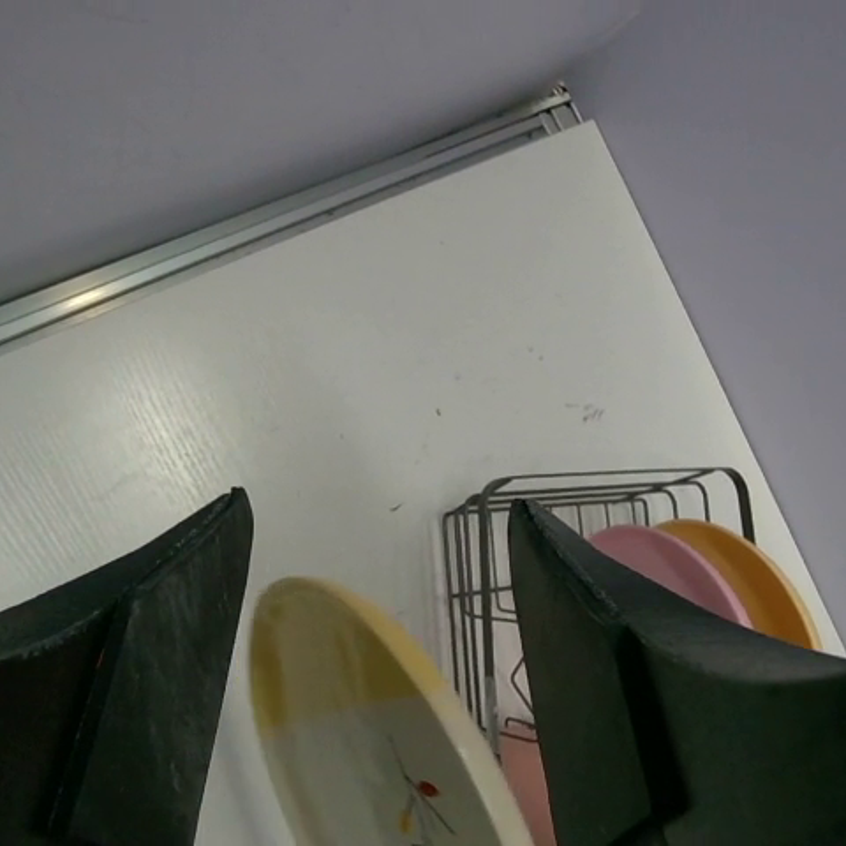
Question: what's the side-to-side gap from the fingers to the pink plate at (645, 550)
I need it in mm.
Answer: right: 170

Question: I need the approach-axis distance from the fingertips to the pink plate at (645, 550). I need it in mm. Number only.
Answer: 160

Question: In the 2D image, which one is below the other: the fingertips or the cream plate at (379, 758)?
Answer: the cream plate at (379, 758)

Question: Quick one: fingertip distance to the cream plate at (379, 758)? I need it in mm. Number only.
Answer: 171

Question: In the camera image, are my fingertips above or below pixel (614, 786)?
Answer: above

